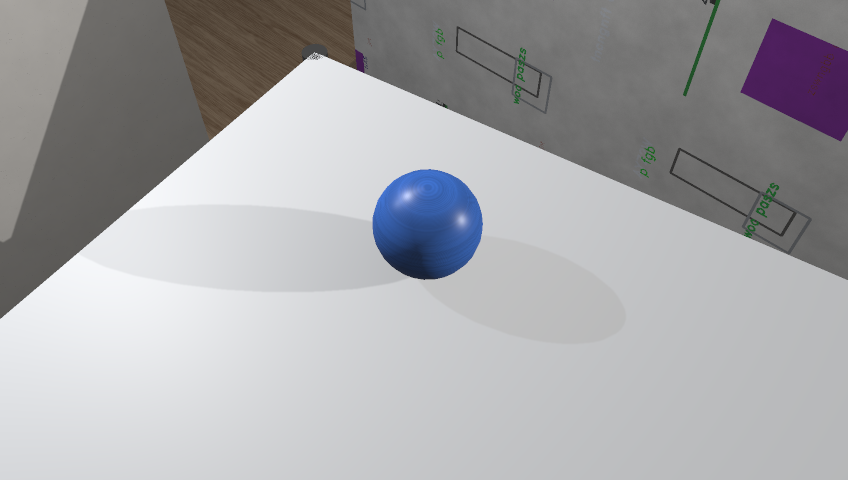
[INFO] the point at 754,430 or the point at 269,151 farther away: The point at 269,151
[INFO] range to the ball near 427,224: 0.245 meters
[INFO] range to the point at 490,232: 0.288 meters
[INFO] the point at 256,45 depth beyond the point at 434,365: 2.208 meters
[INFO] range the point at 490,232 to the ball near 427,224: 0.050 meters
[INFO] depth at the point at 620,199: 0.299 meters
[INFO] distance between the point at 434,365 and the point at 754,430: 0.106 meters
